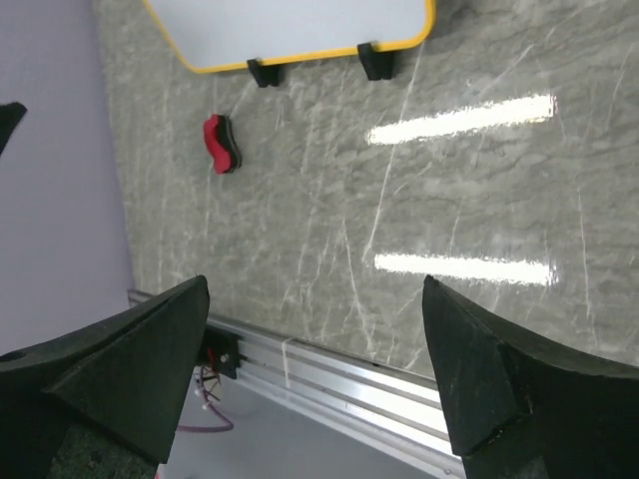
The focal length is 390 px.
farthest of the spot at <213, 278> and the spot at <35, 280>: The spot at <35, 280>
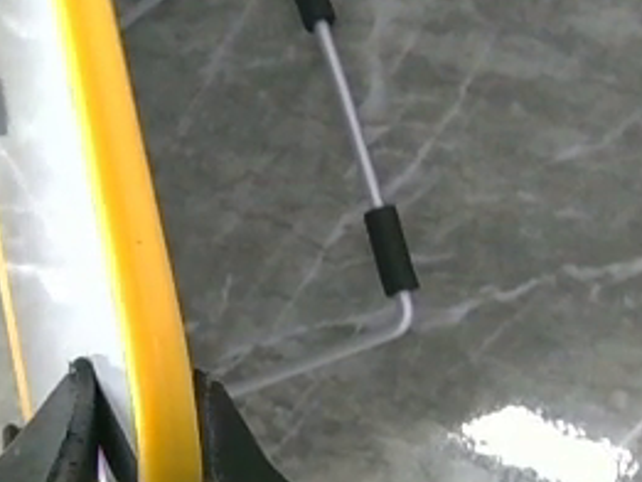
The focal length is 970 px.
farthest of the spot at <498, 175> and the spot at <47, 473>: The spot at <498, 175>
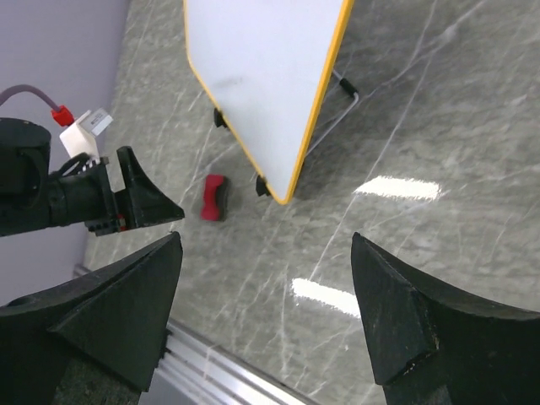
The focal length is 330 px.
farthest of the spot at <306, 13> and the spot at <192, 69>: The spot at <192, 69>
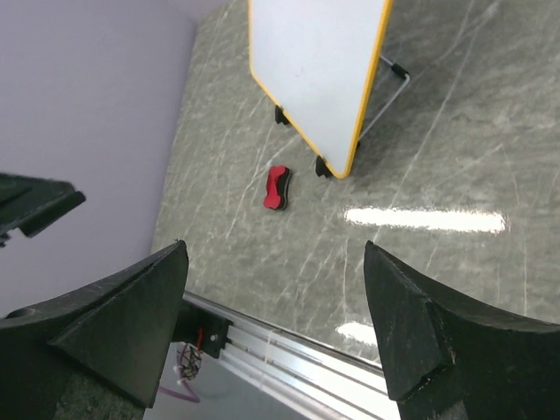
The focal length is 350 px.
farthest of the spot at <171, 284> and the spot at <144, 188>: The spot at <144, 188>
